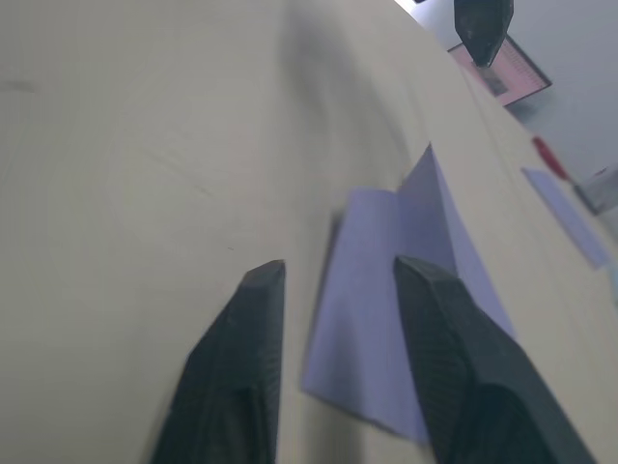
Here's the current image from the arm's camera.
The surface at <253, 85> and the surface at <140, 143>: distance?
A: 4.3cm B: 8.3cm
Answer: B: 8.3cm
What depth would a depth sensor at the camera report for the surface at <140, 143>?
A: 13.0cm B: 6.4cm C: 9.1cm
Answer: A: 13.0cm
Tell me how far it is between the surface at <73, 387> and the surface at <335, 286>.
A: 1.2cm B: 2.3cm C: 8.7cm D: 4.4cm
Answer: C: 8.7cm
Check whether the distance from the camera to the surface at <253, 85> is below 47cm.
A: No B: Yes
Answer: B: Yes
